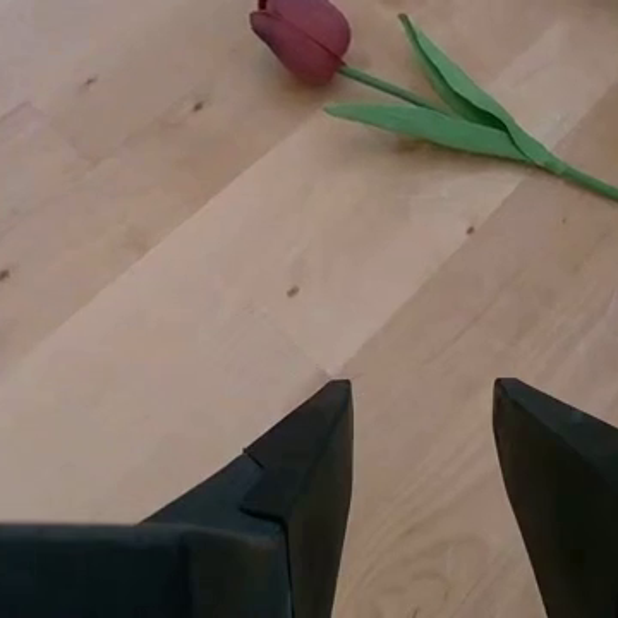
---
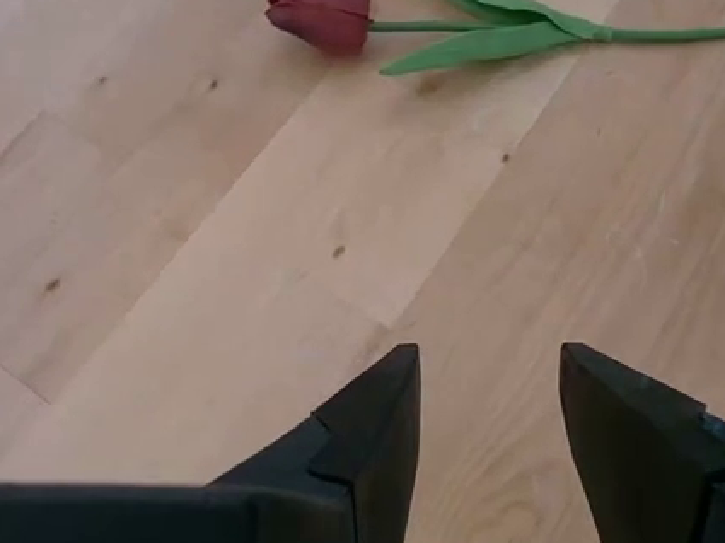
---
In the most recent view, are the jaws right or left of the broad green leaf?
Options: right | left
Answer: left
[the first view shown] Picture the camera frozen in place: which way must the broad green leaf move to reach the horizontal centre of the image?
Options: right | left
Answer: left
